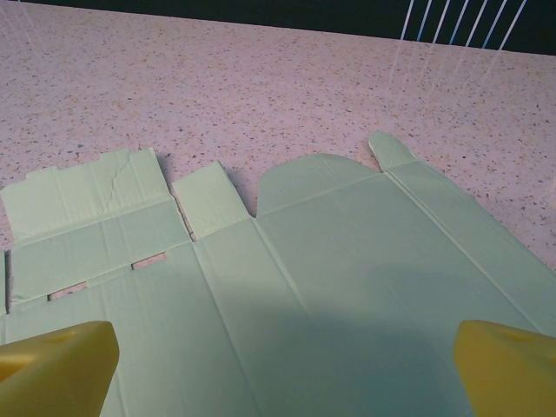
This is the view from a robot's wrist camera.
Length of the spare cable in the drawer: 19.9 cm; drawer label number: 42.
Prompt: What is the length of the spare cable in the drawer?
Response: 19.9 cm

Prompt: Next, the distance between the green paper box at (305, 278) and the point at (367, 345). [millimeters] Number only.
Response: 48

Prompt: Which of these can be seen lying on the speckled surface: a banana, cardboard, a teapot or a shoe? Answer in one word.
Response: Cardboard

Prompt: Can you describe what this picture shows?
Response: A flattened, pale green cardboard box lies on a speckled pinkish surface, with two yellow gripper fingers at the lower corners and a dark area along the top.

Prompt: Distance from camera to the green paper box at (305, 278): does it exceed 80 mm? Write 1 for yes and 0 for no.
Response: 1

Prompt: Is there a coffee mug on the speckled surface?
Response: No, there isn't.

